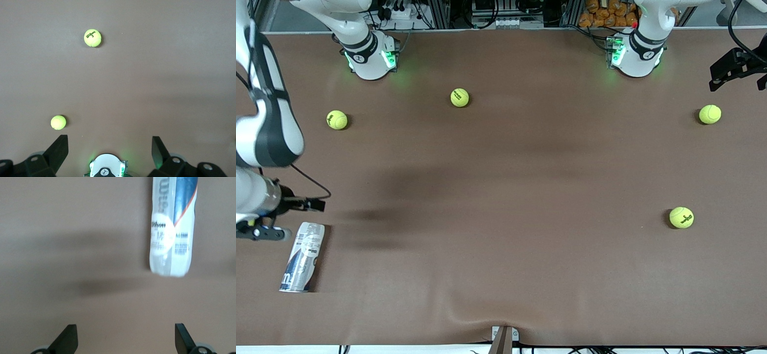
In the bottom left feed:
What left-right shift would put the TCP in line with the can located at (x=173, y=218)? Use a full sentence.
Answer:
The lateral offset of the can located at (x=173, y=218) from the gripper fingertips is 66 millimetres right.
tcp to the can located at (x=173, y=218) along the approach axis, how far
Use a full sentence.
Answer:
The approach-axis offset between the TCP and the can located at (x=173, y=218) is 101 millimetres.
